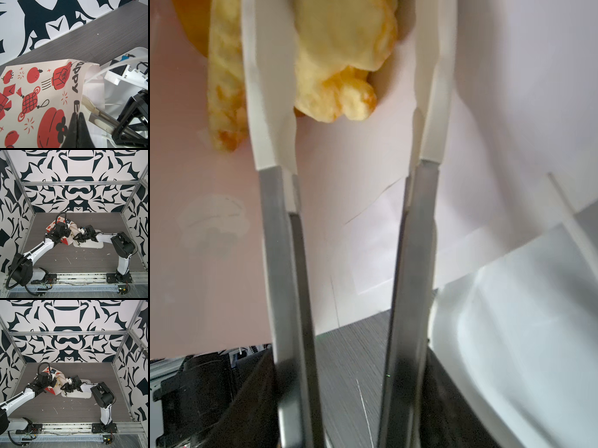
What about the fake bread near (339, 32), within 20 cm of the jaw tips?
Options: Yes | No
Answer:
Yes
